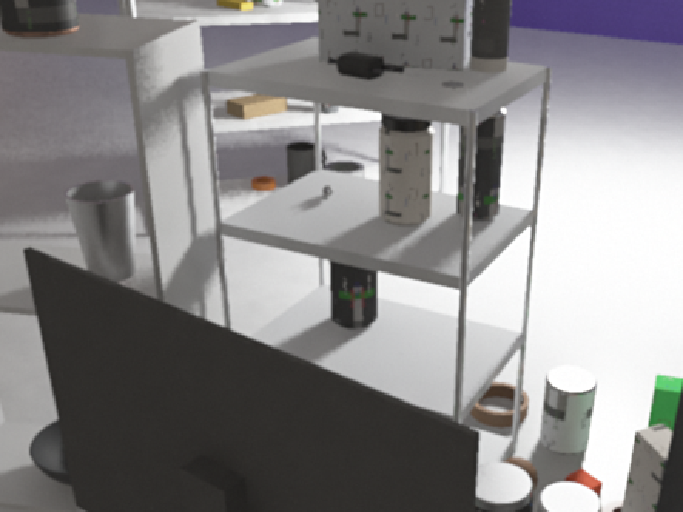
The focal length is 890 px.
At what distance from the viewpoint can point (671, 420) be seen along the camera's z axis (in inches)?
42.34

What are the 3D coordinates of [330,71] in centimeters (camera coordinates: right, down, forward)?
(-1.0, -20.3, 100.6)

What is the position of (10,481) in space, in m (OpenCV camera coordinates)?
(-0.442, 0.304, 1.216)

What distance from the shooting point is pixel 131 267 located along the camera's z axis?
110.6 centimetres

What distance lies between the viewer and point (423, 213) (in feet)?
3.467

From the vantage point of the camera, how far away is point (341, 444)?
26.87 inches

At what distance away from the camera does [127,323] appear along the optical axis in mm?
817

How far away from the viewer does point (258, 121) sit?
197.4 cm

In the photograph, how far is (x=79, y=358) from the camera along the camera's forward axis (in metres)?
0.895

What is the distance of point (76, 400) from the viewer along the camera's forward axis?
929 millimetres

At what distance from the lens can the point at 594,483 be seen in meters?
1.154
